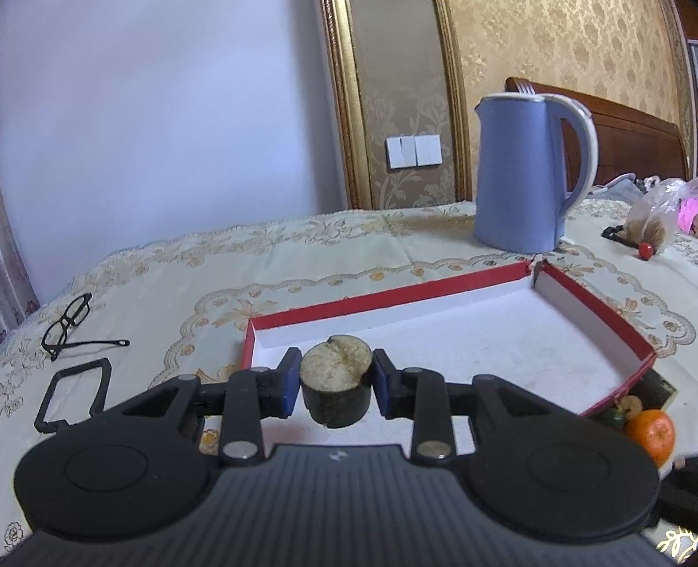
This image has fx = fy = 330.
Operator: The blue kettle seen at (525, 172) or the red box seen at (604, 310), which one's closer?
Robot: red box
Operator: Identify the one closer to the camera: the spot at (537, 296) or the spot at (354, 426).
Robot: spot at (354, 426)
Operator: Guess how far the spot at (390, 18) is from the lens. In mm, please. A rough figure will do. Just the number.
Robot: 732
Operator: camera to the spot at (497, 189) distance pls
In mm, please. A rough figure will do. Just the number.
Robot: 430
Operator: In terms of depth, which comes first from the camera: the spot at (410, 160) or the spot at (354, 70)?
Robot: spot at (354, 70)
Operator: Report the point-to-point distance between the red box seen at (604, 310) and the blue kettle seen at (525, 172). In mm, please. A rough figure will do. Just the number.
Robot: 234
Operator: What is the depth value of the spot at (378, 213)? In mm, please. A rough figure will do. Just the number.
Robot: 677
